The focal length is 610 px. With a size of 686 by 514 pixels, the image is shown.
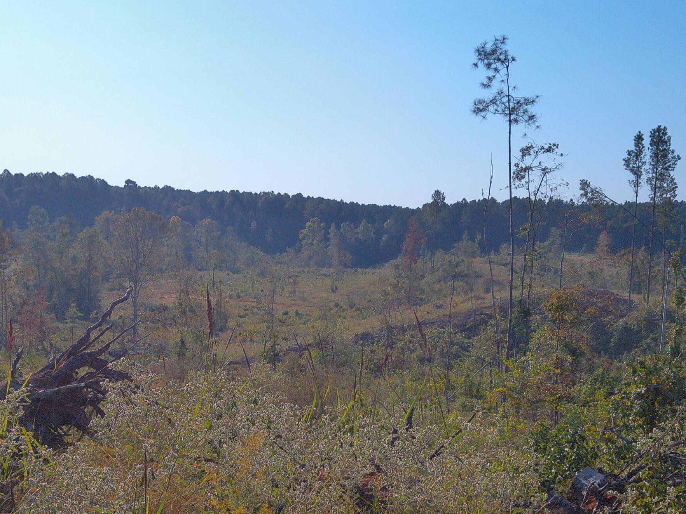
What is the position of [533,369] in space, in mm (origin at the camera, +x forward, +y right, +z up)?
(6762, 1965, -1217)

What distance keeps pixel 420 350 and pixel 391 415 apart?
14.1 meters

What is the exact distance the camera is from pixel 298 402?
7.15 meters

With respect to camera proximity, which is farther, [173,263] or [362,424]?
[173,263]

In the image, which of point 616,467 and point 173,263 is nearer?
point 616,467

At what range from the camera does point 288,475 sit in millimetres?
3105

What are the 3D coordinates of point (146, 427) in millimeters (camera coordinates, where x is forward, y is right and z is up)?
(3117, -1055, -920)

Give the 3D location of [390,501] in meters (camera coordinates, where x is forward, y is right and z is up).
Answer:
(3.12, 0.24, -1.27)

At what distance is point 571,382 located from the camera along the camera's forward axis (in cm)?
901

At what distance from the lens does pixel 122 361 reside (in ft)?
13.6

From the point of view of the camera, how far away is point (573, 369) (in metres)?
13.6

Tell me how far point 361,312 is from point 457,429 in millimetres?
35799

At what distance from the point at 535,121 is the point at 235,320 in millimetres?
22020

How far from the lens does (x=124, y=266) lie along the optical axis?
1515 inches

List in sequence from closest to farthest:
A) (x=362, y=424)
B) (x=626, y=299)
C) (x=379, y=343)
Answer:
(x=362, y=424) → (x=379, y=343) → (x=626, y=299)

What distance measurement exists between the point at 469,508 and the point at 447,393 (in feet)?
15.5

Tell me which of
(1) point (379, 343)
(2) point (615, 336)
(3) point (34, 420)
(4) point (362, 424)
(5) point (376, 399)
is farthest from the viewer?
(2) point (615, 336)

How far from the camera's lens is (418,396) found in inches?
234

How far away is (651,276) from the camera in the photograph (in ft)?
120

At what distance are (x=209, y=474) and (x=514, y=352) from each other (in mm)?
13114

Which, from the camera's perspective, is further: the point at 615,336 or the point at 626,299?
the point at 626,299

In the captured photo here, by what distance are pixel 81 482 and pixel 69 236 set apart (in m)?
46.1

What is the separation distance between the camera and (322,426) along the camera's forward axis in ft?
14.8
